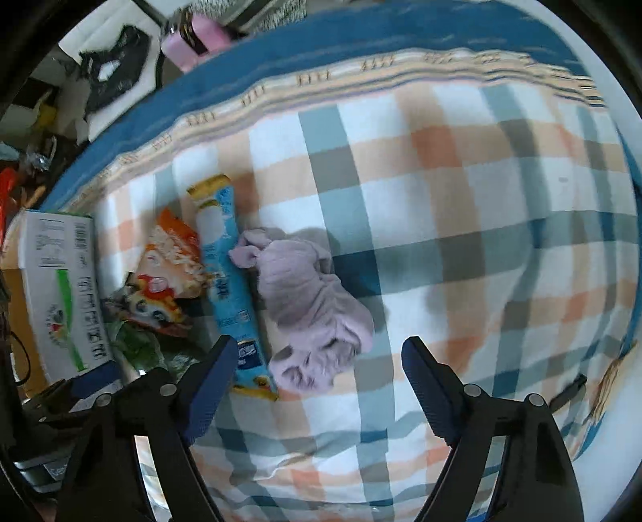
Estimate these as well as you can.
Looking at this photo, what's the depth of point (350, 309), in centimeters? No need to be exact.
about 15 centimeters

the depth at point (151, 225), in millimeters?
about 192 millimeters

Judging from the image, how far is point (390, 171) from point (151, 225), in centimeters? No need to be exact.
about 21 centimeters

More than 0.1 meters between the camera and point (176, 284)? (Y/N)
Y

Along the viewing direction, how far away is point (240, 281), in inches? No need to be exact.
about 7 inches

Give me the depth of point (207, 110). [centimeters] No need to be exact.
about 17 centimeters

